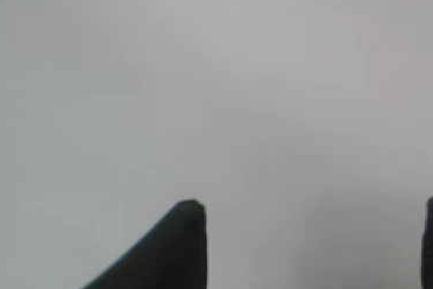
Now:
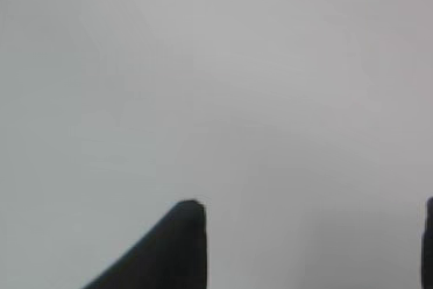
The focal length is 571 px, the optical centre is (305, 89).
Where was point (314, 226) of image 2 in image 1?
[315, 204]
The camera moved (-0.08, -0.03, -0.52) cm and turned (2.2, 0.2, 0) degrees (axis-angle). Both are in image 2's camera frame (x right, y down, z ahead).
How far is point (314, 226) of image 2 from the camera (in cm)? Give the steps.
Match in image 1: (315, 204)
Lens distortion: small
Without the rotation = (315, 204) rotated by (-2.2, -0.2, 0) degrees = (313, 227)
Parallax in x = 313 - 314 = -1 px, too small to triangulate
Depth by eye ≈ 35.8 cm
